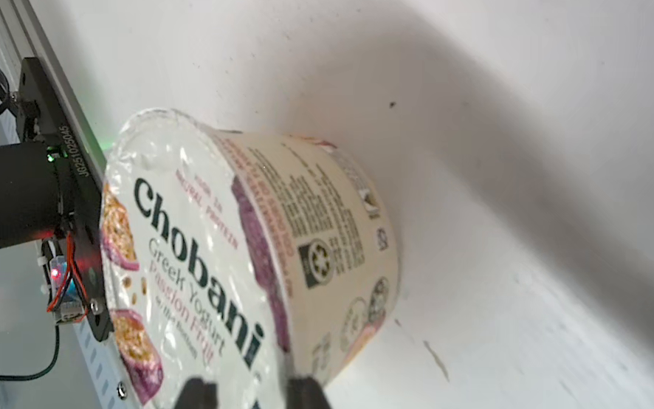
From the look of it, the spot at (408, 266) is 5.9 in from the camera.
The camera sees the spot at (161, 71) at a depth of 8.3 in.
The straight-line distance between the spot at (59, 291) and the spot at (161, 71) is 7.0 in.
From the lens, the spot at (491, 403) is about 5.6 in away.
From the spot at (54, 131) to the spot at (312, 378) it is 11.0 in.
The spot at (491, 403) and the spot at (408, 266) are 1.4 in apart.
